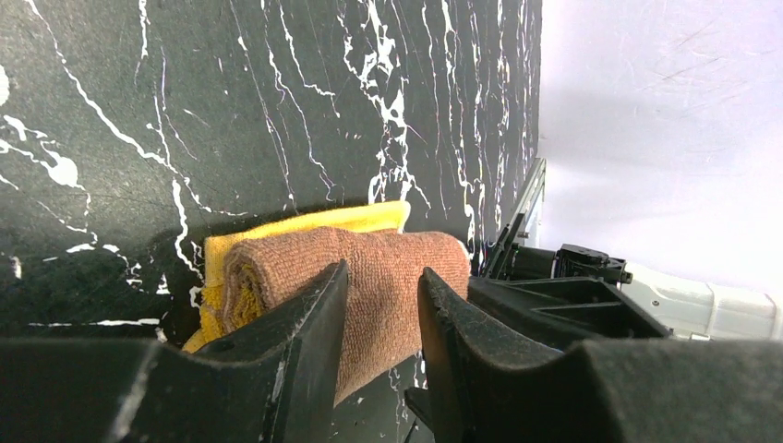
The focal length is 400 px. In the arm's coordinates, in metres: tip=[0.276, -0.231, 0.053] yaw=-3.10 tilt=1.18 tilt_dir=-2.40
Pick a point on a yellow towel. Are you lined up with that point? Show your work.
Yellow towel: pixel (381, 216)
Spot straight below the gripper: (373, 274)
Error right in the picture: about 0.050 m
Error up in the picture: about 0.010 m
Picture right, in the arm's axes = (cos(yaw), sin(yaw)) = (cos(-3.10), sin(-3.10)) = (-0.999, -0.042)
Picture up, in the arm's axes = (-sin(yaw), cos(yaw)) = (0.042, -0.999)
Move = error right * picture right + error up * picture up = 0.050 * (-0.999, -0.042) + 0.010 * (0.042, -0.999) = (-0.050, -0.012) m
Target = tip + move = (0.276, -0.231) + (-0.050, -0.012) = (0.226, -0.243) m
Distance to move = sqrt((-0.050)^2 + (-0.012)^2) = 0.051 m
Lined up (within 0.02 m)? 0.051 >= 0.02, so no
